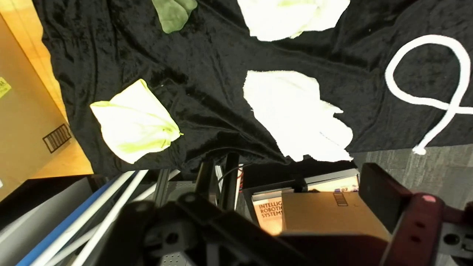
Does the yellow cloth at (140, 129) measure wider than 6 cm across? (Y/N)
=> Y.
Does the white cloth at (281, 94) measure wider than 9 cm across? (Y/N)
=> Y.
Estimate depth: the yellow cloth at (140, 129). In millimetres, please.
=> Depth: 597 mm.
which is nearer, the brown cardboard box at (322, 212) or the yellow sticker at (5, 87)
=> The yellow sticker, by the look of it.
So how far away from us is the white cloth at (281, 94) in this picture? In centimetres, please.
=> The depth is 55.3 cm.
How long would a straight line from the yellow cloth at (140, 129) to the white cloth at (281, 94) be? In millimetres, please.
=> 315 mm
